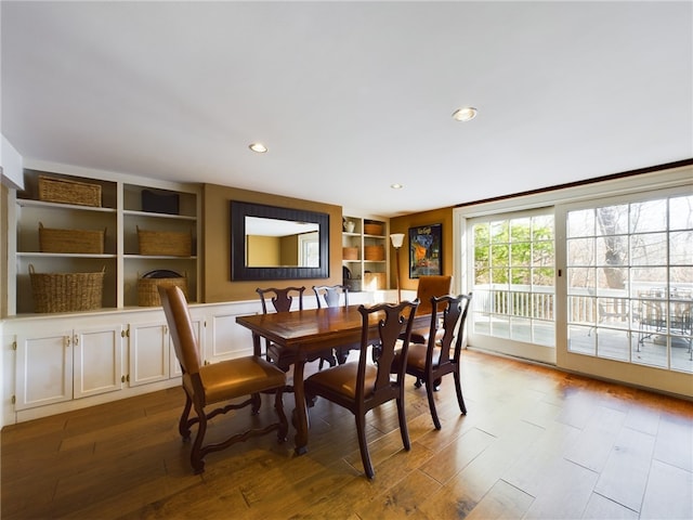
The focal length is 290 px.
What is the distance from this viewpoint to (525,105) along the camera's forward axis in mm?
1668

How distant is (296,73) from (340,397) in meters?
1.86

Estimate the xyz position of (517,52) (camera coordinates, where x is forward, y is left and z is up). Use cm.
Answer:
(125, -75, 91)

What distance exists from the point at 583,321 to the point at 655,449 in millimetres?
1574

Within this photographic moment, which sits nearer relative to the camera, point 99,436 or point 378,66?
point 378,66

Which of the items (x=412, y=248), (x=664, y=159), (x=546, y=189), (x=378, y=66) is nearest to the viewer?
(x=378, y=66)

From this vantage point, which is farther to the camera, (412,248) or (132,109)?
(412,248)

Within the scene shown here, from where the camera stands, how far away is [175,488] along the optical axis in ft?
5.20

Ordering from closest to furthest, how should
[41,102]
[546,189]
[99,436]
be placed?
1. [41,102]
2. [99,436]
3. [546,189]

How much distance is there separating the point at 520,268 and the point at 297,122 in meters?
3.41

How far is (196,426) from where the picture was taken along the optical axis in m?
2.24

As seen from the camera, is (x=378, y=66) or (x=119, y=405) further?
(x=119, y=405)

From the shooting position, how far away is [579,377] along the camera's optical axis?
3174mm

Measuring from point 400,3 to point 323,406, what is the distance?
8.91 feet

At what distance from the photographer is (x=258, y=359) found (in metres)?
2.19

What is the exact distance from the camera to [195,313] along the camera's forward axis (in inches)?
122

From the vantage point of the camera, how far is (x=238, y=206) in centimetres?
346

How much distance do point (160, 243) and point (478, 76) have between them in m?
3.22

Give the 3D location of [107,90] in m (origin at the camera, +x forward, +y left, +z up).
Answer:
(1.53, 1.28, 0.91)

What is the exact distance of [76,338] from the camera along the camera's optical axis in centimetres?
249

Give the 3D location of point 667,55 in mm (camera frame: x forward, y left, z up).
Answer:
(1283, -1441, 916)

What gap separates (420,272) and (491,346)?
148 cm

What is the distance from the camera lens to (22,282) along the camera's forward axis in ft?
8.56
